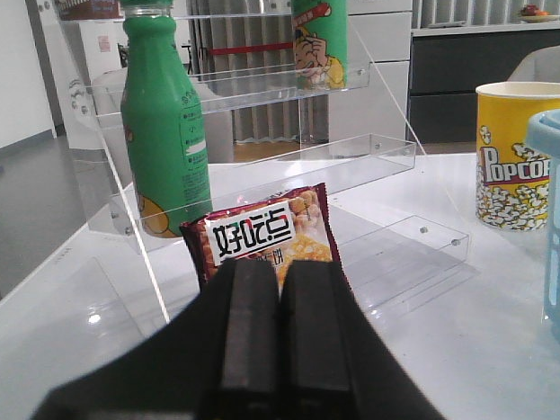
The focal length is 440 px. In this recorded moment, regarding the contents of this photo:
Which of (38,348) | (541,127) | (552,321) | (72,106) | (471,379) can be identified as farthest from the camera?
(72,106)

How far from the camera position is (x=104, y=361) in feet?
1.325

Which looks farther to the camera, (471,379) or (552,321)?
(552,321)

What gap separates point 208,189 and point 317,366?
0.340m

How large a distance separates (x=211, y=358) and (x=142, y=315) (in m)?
0.419

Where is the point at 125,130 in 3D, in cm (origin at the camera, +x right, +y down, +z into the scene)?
(-13.0, -6.7, 37.0)

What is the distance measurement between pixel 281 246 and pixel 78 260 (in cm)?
33.3

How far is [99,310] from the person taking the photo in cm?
47.7

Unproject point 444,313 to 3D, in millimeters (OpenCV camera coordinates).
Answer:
(160, 100, 436)

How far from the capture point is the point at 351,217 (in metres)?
0.660

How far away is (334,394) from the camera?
7.0 centimetres

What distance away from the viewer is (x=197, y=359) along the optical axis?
73mm

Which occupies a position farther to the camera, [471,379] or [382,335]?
[382,335]

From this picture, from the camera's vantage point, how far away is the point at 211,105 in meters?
0.453

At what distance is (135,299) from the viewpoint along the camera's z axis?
0.493 m

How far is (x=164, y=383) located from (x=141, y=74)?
32.6 cm

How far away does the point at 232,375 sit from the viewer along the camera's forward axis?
0.073m

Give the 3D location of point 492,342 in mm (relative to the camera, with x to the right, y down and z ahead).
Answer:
(186, 115, 394)

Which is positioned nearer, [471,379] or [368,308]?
[471,379]

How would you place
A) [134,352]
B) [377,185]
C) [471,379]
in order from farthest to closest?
[377,185], [471,379], [134,352]

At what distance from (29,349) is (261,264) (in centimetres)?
40.7

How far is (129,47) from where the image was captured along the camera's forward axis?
34.9 cm

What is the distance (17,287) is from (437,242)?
0.516m
